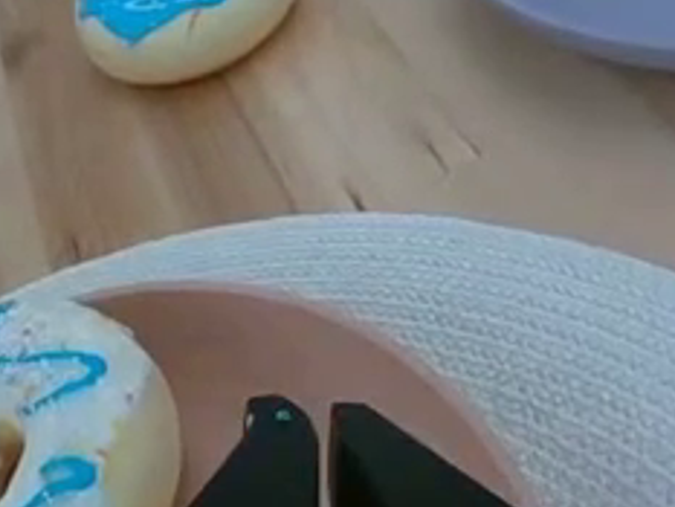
<question>How far does the spot at pixel (522, 224) lie from the point of view of this shot?</question>
<answer>Its depth is about 0.262 m.</answer>
<question>How far does the spot at pixel (331, 366) lie from the point of view of this shot?</question>
<answer>Its depth is about 0.227 m.</answer>
<question>How far does the spot at pixel (462, 166) lie from the point of view of this shot?</question>
<answer>Its depth is about 0.280 m.</answer>
<question>How far does the spot at pixel (415, 488) lie from the point of view of this shot?</question>
<answer>Its depth is about 0.082 m.</answer>
<question>How far does the spot at pixel (653, 186) lie from the point of view of this shot?</question>
<answer>Its depth is about 0.259 m.</answer>
